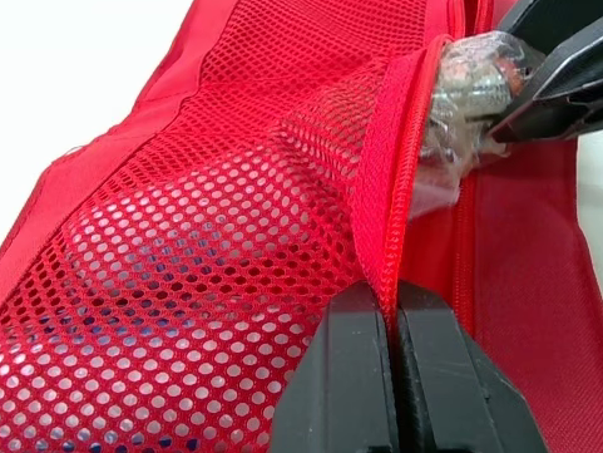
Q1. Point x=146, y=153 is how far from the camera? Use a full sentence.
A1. The camera is separated from point x=146, y=153 by 17 cm.

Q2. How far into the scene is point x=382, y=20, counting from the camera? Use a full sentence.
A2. The range from the camera to point x=382, y=20 is 21 cm.

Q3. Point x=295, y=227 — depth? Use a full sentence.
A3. The estimated depth of point x=295, y=227 from the camera is 12 cm.

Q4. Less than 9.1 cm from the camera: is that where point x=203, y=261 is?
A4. Nope.

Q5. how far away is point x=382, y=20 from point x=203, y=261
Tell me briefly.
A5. Straight-line distance, point x=203, y=261 to point x=382, y=20: 14 cm.

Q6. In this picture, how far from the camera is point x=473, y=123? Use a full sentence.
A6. The distance between the lens and point x=473, y=123 is 14 cm.

